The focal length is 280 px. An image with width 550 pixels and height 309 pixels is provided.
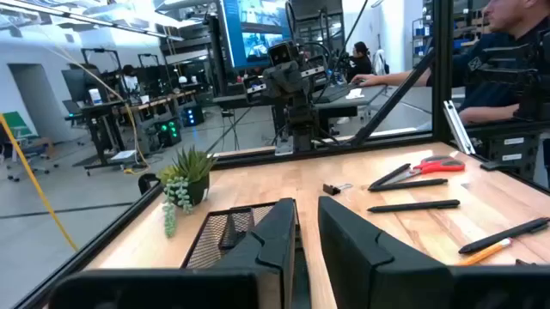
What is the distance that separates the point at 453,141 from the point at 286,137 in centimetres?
44.8

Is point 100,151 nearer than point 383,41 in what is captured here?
Yes

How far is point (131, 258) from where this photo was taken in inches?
17.11

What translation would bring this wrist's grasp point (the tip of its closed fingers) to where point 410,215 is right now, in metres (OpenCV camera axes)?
(0.196, 0.071, 0.319)

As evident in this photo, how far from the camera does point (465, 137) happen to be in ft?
2.099

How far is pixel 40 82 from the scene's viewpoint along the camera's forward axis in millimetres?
4928

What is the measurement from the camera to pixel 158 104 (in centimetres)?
475.3

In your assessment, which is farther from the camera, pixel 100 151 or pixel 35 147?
pixel 35 147

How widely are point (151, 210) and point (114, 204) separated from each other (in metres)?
2.761

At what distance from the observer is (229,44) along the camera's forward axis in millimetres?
1248

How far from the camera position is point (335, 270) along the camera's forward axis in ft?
0.276

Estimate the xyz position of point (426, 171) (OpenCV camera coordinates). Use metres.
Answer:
(0.305, 0.028, 0.565)

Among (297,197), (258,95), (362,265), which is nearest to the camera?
(362,265)

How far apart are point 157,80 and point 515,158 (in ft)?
16.444

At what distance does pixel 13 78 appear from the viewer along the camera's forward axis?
4730 millimetres

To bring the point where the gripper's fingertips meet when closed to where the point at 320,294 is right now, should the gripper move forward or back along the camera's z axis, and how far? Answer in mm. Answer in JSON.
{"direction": "forward", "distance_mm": 200}

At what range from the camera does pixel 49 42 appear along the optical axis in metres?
4.857

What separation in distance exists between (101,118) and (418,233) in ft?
14.963

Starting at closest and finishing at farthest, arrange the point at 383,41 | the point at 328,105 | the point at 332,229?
the point at 332,229 < the point at 328,105 < the point at 383,41

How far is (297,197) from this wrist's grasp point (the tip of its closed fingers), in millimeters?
442

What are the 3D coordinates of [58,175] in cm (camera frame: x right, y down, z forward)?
(-340.6, 27.9, 429.9)

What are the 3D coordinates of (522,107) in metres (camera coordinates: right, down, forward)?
(0.630, -0.128, 0.705)

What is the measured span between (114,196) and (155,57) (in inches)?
114.88

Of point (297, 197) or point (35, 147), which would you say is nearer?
point (297, 197)

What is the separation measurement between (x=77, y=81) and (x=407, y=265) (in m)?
4.563

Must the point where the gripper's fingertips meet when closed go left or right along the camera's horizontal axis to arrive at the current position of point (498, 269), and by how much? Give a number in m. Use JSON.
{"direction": "right", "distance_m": 0.018}

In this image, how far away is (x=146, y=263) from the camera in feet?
1.372
